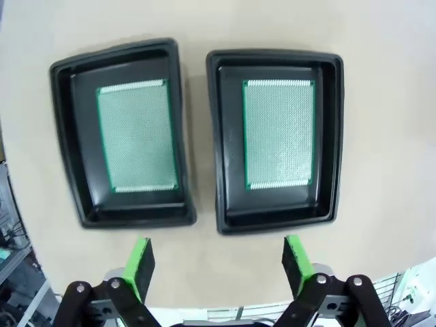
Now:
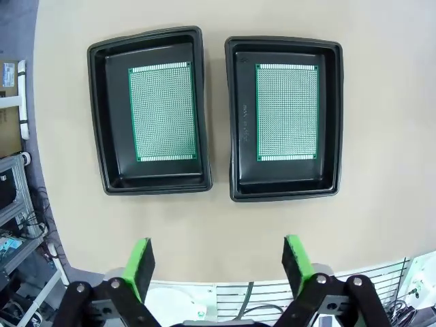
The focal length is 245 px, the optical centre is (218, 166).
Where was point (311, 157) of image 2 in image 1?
[306, 182]
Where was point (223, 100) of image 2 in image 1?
[205, 123]
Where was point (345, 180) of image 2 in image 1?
[342, 203]
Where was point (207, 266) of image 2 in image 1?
[195, 295]
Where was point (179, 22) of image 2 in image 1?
[153, 32]
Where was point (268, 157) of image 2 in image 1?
[258, 184]
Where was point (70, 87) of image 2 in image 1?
[36, 110]
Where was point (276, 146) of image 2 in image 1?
[267, 173]
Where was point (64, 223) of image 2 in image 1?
[43, 253]
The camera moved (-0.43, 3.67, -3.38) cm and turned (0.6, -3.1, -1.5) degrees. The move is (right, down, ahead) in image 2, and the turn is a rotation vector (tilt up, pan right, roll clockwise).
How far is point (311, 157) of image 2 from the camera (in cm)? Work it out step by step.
Same point in image 1: (306, 182)
Lens distortion: too large to triangulate
Depth ≈ 30.5 cm
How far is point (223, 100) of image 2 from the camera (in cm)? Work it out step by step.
Same point in image 1: (205, 123)
Lens distortion: small
Corrected for the turn = (205, 123) rotated by (-0.6, 3.1, 1.5) degrees = (219, 126)
Disparity in y = 126 - 100 = 26 px
Pixels from centre = 126 - 166 = -40 px
Depth = (focal length * move down - pixels from centre * move ahead) / disparity = (245 * 3.67 - (-40) * (-3.38)) / 26 = (899.15 - 135.2) / 26 = 763.95 / 26 = 29.4 cm
